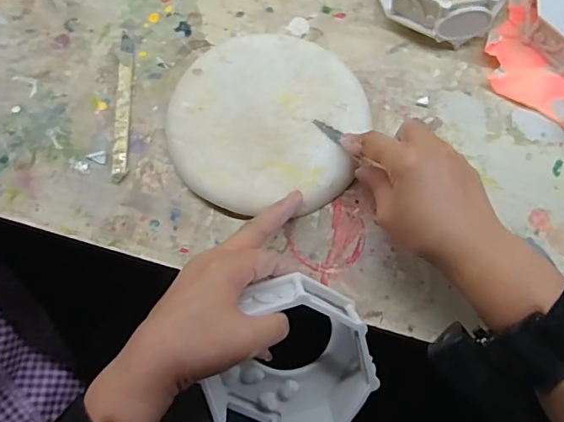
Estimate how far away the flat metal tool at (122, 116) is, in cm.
42.1
